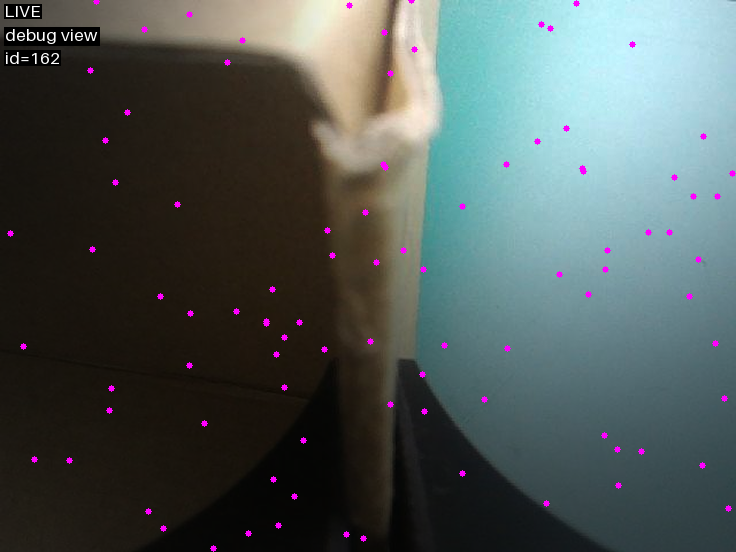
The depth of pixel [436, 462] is 0.080 metres.
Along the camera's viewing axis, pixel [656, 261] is 0.252 metres out.
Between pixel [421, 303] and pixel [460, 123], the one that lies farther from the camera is pixel [460, 123].
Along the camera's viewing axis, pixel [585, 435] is 0.214 metres out.
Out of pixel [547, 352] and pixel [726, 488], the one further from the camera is pixel [547, 352].
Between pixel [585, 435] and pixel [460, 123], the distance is 0.179 metres.
